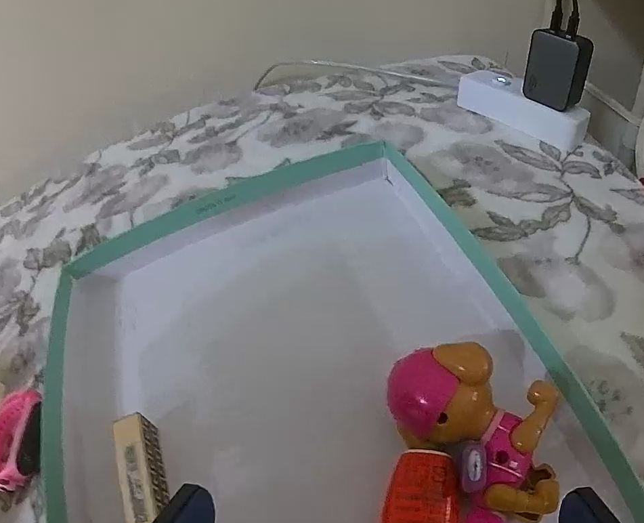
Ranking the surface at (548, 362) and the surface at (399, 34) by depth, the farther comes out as the surface at (399, 34).
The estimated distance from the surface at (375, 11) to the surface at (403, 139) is 23.5 cm.
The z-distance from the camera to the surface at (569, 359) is 17.1 cm.
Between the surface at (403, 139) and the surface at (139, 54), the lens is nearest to the surface at (403, 139).
